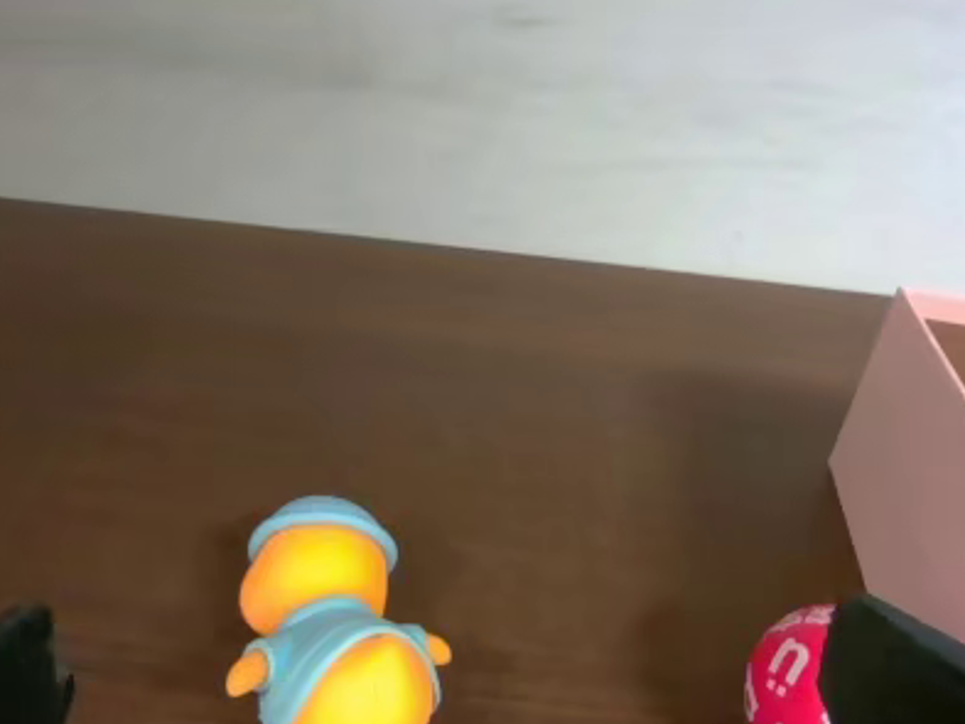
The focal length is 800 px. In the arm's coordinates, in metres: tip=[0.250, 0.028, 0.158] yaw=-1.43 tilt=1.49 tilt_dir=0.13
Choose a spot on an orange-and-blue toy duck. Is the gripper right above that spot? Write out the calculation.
Orange-and-blue toy duck: pixel (330, 656)
Spot straight below the gripper: below the image
Error right in the image ≈ -0.027 m
Error up in the image ≈ 0.099 m
Image right, in the arm's axes = (cos(yaw), sin(yaw)) = (cos(-1.43), sin(-1.43)) = (0.140, -0.990)
Image up, in the arm's axes = (-sin(yaw), cos(yaw)) = (0.990, 0.140)
Move = error right × image right + error up × image up = -0.027 × (0.140, -0.990) + 0.099 × (0.990, 0.140) = (0.094, 0.041) m
Goal = tip + move = (0.250, 0.028) + (0.094, 0.041) = (0.344, 0.069) m
Length of the move = √(0.094² + 0.041²) = 0.103 m
Lined up (within 0.02 m)? 0.103 ≥ 0.02, so no
